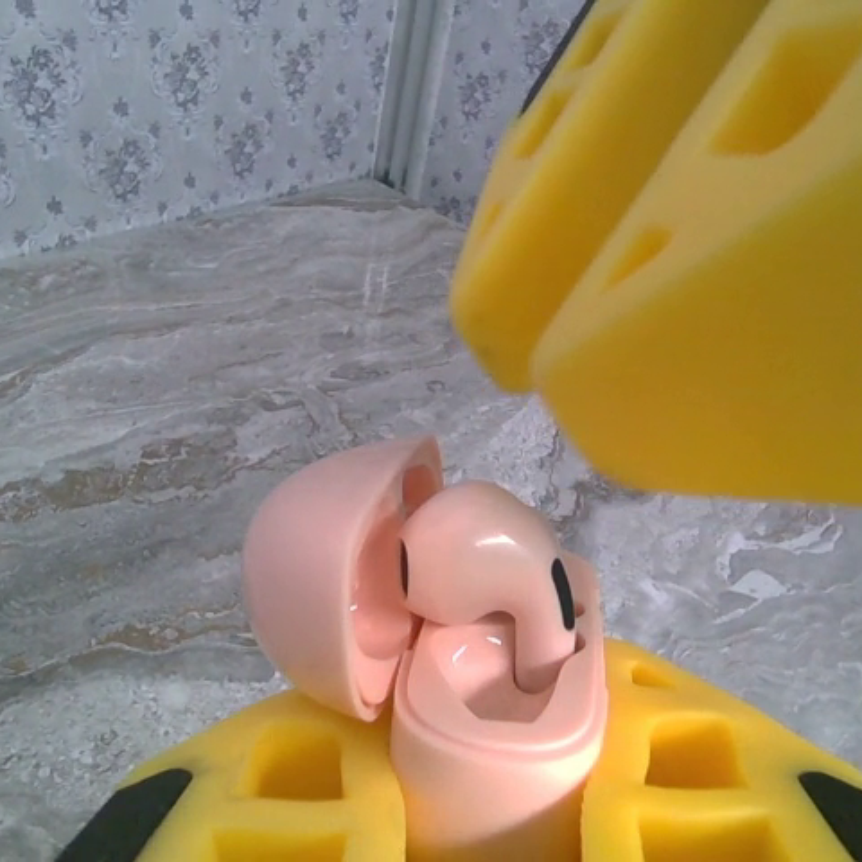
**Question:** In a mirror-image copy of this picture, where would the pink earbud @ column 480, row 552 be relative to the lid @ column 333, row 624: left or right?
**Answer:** left

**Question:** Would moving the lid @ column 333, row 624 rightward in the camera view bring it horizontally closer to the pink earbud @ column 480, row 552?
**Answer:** yes

